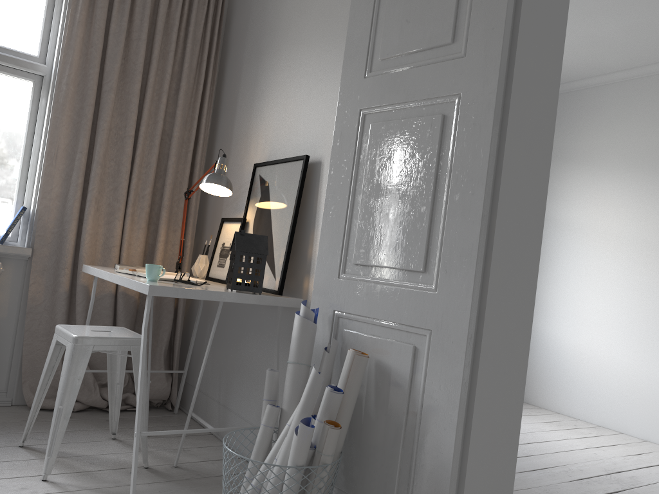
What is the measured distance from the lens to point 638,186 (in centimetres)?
437

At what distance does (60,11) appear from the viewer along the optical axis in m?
3.11

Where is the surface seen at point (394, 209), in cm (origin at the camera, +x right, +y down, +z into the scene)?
(21, -12, 186)

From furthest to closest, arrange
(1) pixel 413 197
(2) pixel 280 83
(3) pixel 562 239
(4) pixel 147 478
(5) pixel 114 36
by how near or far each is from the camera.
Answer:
(3) pixel 562 239 → (5) pixel 114 36 → (2) pixel 280 83 → (4) pixel 147 478 → (1) pixel 413 197

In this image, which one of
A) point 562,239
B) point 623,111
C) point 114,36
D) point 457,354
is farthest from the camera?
point 562,239

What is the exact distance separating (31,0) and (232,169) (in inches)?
54.9

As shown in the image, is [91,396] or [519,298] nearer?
[519,298]

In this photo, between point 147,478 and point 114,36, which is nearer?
point 147,478

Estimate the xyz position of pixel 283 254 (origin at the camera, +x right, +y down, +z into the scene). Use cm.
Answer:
(-20, 4, 246)

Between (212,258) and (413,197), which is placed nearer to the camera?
(413,197)

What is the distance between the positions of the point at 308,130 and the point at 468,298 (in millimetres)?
1265

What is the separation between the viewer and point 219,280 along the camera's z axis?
2.82 metres

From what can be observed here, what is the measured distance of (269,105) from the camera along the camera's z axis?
2929mm

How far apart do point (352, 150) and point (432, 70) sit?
40 centimetres

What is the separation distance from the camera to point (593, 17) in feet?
12.3

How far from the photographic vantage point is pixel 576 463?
10.7 feet

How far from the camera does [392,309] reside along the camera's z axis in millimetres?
1809

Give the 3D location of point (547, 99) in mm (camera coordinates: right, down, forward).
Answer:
(674, -449, 1761)

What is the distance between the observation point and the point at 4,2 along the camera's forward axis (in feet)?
9.85

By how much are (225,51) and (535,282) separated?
254 centimetres

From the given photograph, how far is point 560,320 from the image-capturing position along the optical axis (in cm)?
475

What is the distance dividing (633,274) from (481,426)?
3275 millimetres

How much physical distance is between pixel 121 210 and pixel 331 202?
5.07 ft
